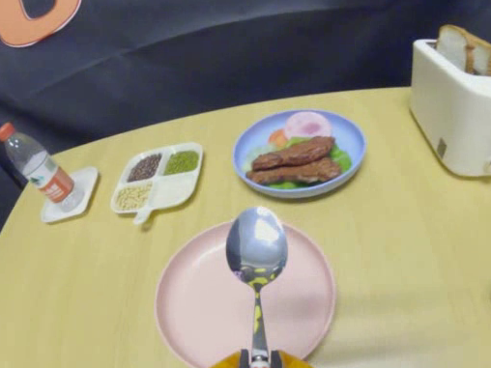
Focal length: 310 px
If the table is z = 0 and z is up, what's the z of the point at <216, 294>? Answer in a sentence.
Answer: Its height is 0.0 centimetres.
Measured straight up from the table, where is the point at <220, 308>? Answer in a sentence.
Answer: It's 0.0 centimetres up.
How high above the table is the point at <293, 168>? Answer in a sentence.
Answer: It's 3.1 centimetres up.
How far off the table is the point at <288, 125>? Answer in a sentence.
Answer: Its height is 2.7 centimetres.
